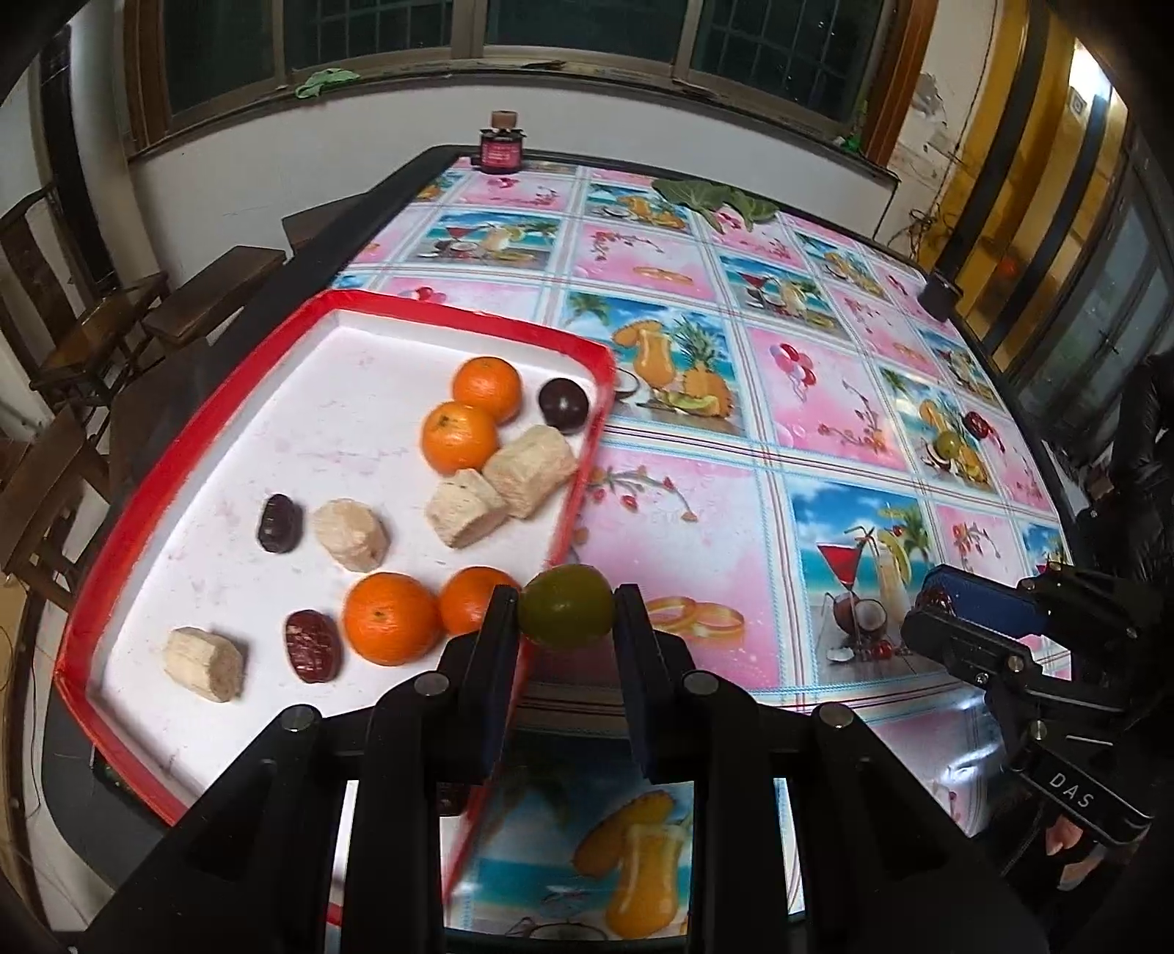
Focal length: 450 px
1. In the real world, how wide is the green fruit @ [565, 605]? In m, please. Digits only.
0.024
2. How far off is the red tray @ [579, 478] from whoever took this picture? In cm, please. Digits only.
20.2
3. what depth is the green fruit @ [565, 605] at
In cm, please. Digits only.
11.1
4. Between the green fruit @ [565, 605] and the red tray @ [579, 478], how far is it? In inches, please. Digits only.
3.8
